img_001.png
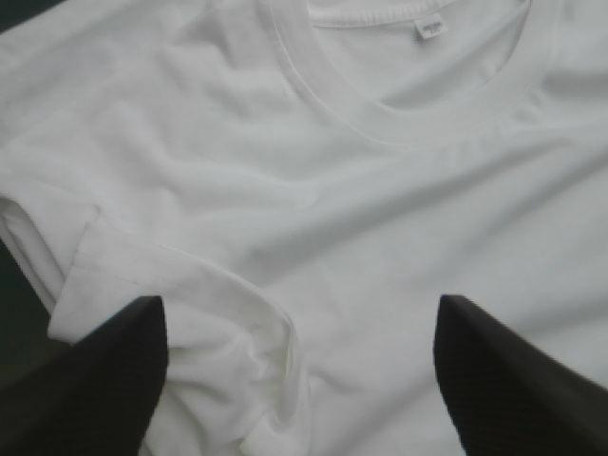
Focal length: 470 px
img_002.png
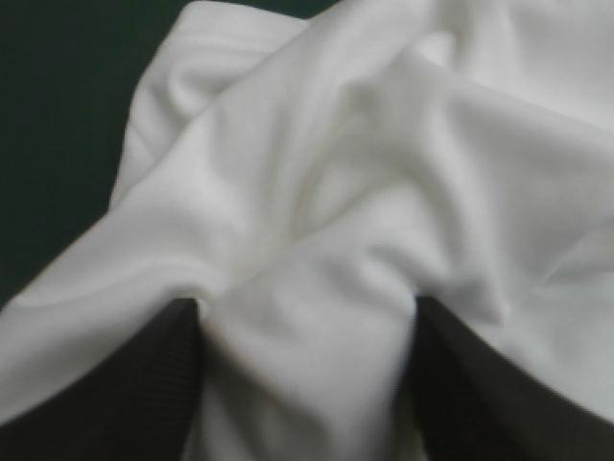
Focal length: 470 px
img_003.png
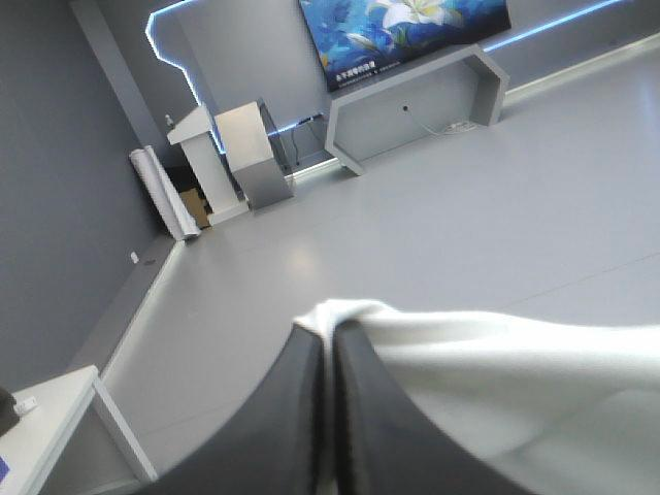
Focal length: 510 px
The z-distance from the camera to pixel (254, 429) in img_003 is 0.074 meters.
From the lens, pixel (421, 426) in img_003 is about 0.076 meters away.
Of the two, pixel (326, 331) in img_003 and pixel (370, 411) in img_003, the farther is pixel (326, 331) in img_003.
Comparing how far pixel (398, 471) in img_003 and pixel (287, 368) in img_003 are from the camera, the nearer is pixel (398, 471) in img_003.
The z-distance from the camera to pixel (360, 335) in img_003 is 0.106 meters.
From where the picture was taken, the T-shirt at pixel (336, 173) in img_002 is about 0.130 meters away.
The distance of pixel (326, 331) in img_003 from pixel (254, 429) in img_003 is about 0.037 meters.
